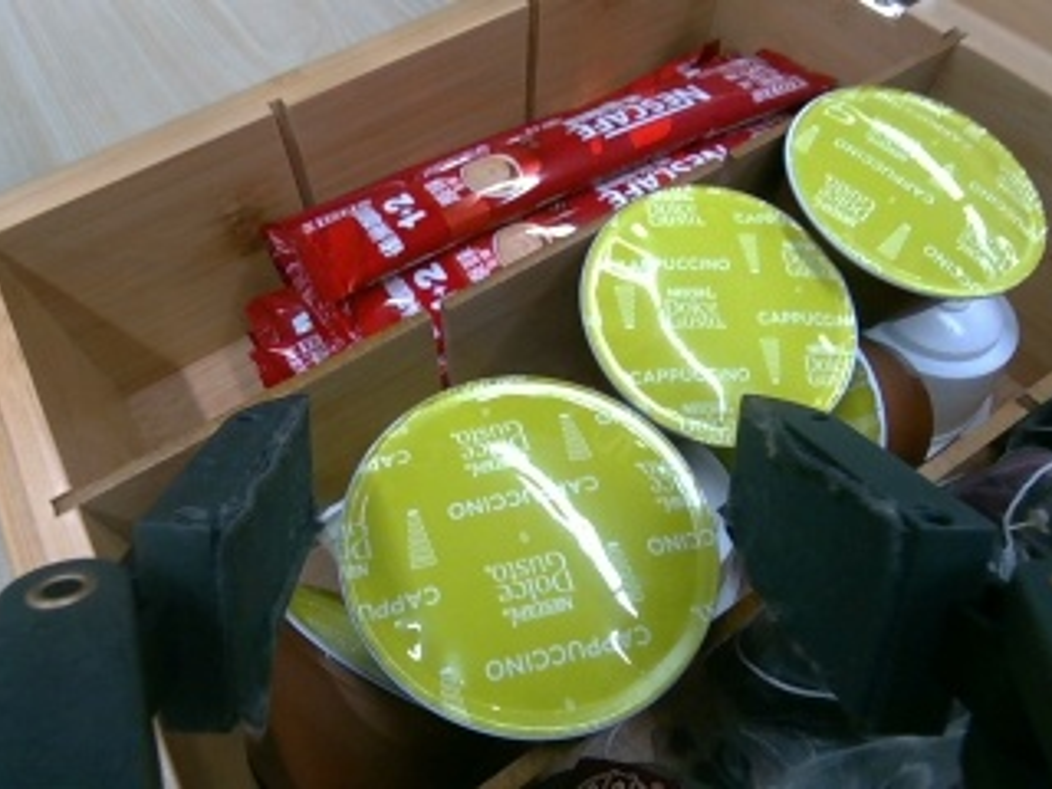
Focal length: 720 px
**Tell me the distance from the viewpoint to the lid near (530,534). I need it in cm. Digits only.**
9.9

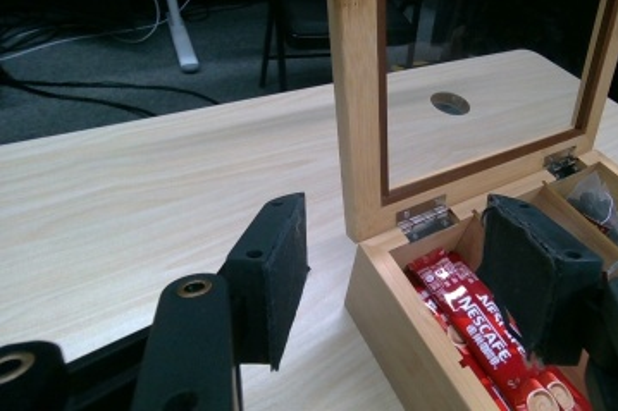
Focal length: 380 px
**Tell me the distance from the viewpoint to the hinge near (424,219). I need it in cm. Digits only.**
22.7

